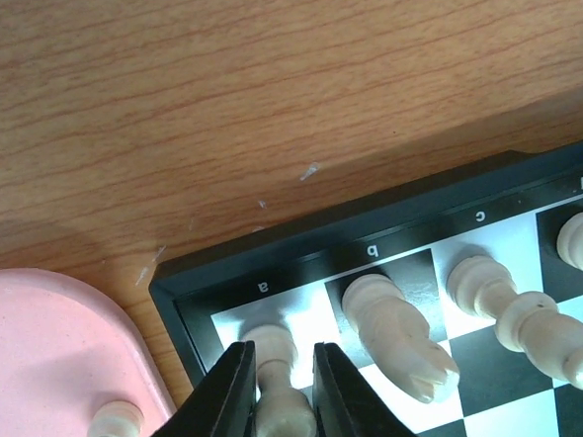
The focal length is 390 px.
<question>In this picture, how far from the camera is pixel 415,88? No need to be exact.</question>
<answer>0.11 m.</answer>
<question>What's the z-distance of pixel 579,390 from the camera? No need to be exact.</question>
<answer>0.13 m.</answer>
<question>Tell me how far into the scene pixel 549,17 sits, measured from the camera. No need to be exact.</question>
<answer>0.11 m.</answer>
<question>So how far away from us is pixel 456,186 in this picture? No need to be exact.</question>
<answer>0.11 m.</answer>
